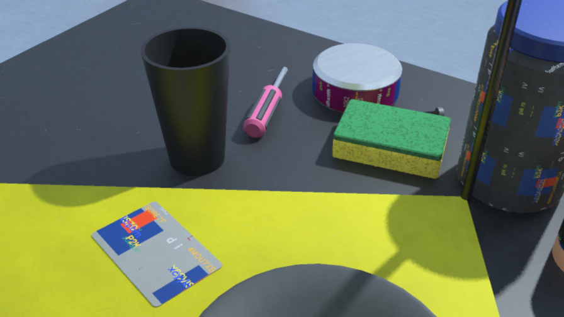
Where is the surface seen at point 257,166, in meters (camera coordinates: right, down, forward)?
(-0.021, 0.007, 0.529)

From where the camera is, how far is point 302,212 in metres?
0.463

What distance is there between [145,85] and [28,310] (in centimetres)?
29.2

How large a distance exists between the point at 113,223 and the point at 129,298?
7.1cm

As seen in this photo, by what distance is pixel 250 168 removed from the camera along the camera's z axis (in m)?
0.527

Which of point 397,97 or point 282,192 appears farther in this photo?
point 397,97

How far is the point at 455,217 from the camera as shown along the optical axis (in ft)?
1.508

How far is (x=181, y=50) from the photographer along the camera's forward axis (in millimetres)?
503

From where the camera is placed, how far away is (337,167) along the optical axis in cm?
52.8

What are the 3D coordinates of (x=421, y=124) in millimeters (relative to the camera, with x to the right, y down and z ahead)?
(119, -29, 533)

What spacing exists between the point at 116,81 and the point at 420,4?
184.3 cm

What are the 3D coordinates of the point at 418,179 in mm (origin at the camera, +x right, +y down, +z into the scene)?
(113, 17, 516)

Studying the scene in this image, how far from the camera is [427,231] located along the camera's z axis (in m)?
0.448

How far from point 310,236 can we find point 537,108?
17.8 cm

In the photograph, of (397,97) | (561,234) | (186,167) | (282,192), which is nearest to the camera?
(561,234)

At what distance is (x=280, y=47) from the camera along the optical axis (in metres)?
0.692

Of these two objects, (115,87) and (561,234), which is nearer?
(561,234)

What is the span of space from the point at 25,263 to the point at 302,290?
0.190 metres

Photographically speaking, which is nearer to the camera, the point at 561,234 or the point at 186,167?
the point at 561,234

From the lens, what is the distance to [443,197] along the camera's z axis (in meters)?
0.476

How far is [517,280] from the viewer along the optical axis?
0.433m

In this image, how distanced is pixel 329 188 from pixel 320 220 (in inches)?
2.21

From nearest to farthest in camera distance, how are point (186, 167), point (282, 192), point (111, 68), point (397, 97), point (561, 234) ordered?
point (561, 234), point (282, 192), point (186, 167), point (397, 97), point (111, 68)
